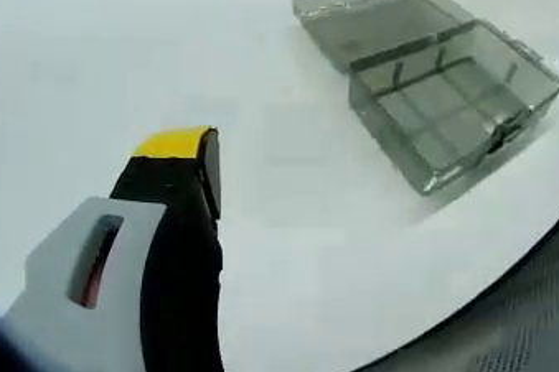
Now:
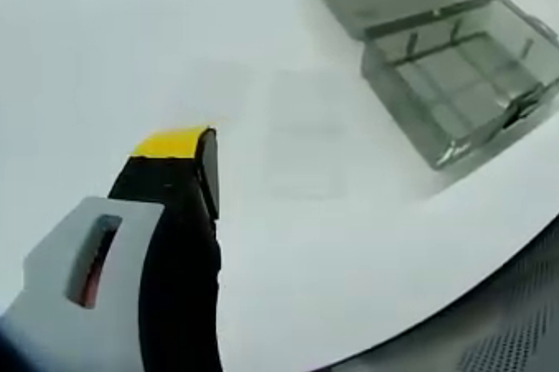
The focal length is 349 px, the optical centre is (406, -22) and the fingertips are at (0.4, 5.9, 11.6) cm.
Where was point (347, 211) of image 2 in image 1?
[337, 238]
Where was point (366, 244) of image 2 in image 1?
[357, 269]
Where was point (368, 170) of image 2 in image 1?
[357, 198]
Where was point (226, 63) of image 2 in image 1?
[216, 97]
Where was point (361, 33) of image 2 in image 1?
[347, 66]
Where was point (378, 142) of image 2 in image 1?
[366, 171]
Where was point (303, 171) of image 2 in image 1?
[294, 200]
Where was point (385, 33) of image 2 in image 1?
[369, 66]
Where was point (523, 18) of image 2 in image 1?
[507, 43]
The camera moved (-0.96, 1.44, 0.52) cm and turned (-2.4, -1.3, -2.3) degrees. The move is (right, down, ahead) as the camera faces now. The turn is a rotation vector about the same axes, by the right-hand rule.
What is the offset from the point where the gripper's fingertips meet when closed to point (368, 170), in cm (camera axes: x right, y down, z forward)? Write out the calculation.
In image 1: (357, 198)
Lens distortion: too large to triangulate
Estimated depth: about 20.8 cm
Right of the camera: about -2.5 cm
Down from the camera: about 12.9 cm
From the fingertips = (right, down, depth) - fingertips = (-2.5, 12.9, 20.8) - (0.4, 5.9, 11.6) = (-2.9, 7.0, 9.2) cm
If I closed now, would that point be between the fingertips? no
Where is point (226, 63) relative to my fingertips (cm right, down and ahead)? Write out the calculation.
In image 1: (216, 97)
Lens distortion: too large to triangulate
Estimated depth: about 25.5 cm
Right of the camera: about -14.9 cm
Down from the camera: about 7.0 cm
From the fingertips = (right, down, depth) - fingertips = (-14.9, 7.0, 25.5) - (0.4, 5.9, 11.6) = (-15.3, 1.1, 13.9) cm
If I closed now, would that point be between the fingertips? no
